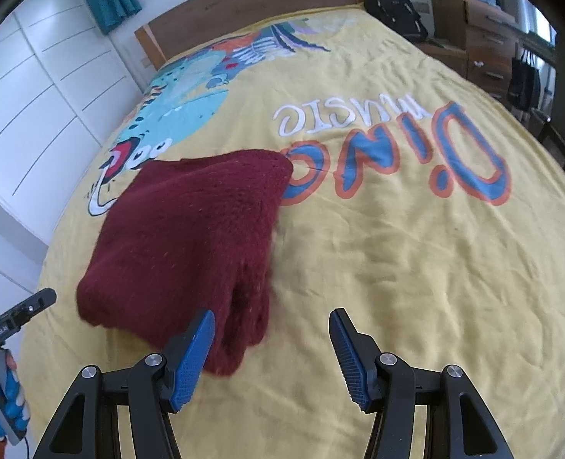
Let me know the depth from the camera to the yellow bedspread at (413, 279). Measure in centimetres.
18.3 centimetres.
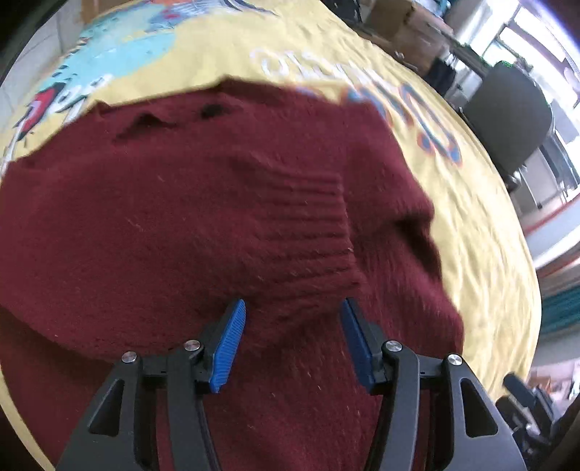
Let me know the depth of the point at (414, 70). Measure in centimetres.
110.7 centimetres.
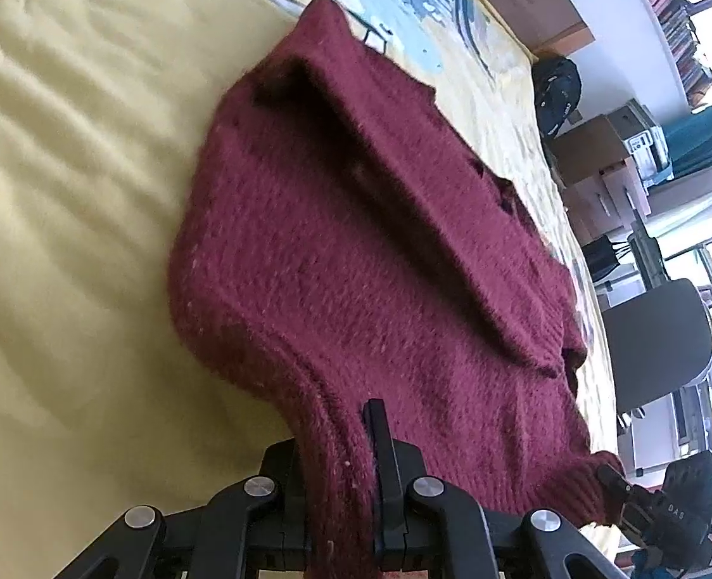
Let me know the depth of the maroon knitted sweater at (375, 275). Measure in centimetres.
22.8 centimetres.
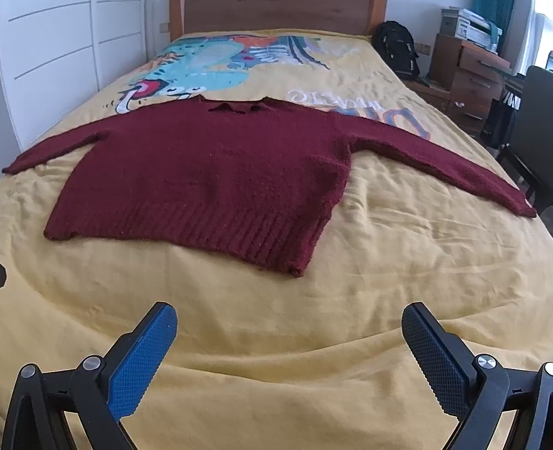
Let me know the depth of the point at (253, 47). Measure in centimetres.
127.2 centimetres.
